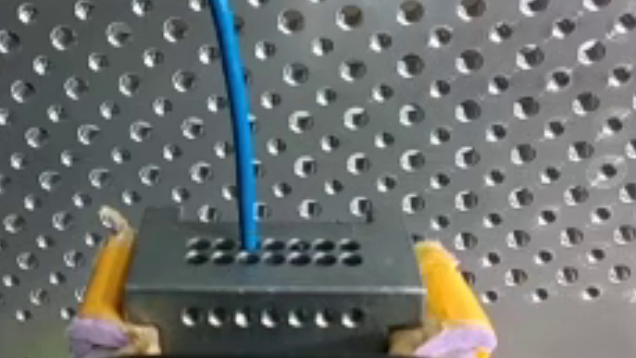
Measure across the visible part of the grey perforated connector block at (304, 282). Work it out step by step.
Actual span ≈ 4.0 cm
Opposite edges: (132, 279), (418, 285)
Apparent span = √((418 - 132)² + (285 - 279)²) = 286 px
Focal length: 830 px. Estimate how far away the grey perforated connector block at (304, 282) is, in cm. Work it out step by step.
Depth = focal length · actual span / apparent span = 830 · 4.0 / 286 = 11.6 cm
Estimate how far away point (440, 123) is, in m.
0.304
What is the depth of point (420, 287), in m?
0.116
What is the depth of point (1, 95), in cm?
30.8
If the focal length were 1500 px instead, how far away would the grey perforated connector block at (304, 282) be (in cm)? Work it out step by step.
Depth = focal length · actual span / apparent span = 1500 · 4.0 / 286 = 21.0 cm
